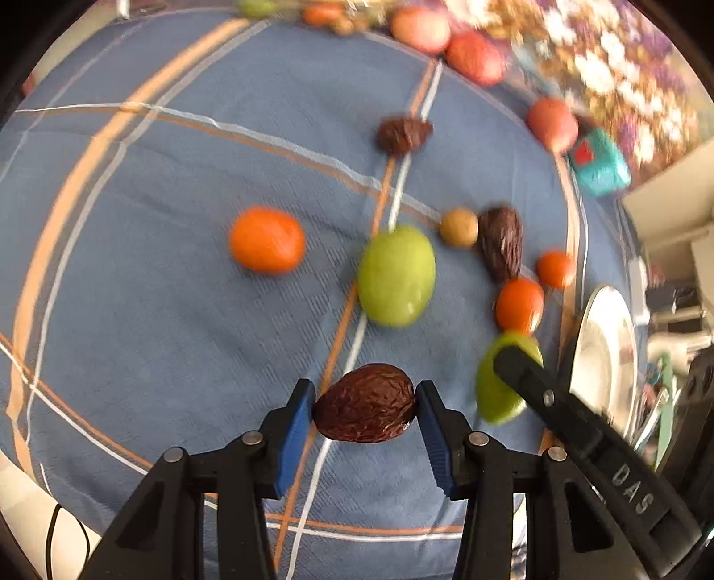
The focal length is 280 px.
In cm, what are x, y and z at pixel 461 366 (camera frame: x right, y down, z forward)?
(6.5, 3.4, 16.7)

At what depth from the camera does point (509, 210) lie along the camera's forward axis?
0.582 ft

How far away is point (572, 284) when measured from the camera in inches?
8.74

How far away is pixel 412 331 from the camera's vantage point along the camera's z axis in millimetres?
158

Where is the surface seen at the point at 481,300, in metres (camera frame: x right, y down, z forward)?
(0.084, -0.009, 0.179)

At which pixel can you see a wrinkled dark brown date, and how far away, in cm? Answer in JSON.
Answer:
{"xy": [366, 403], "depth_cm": 10.3}

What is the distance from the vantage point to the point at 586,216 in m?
0.248

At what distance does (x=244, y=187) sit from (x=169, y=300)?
0.251 feet

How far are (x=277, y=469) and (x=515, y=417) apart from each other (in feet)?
0.614

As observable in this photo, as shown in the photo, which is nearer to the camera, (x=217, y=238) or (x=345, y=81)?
(x=217, y=238)

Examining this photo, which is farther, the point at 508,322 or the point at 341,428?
the point at 508,322

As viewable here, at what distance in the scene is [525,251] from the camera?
0.200 m

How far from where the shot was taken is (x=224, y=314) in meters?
0.127

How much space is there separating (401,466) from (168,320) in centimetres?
15.6

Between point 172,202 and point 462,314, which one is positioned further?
point 462,314

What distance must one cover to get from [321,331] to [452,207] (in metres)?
0.129

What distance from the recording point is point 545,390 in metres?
0.111

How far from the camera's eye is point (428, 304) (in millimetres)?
164
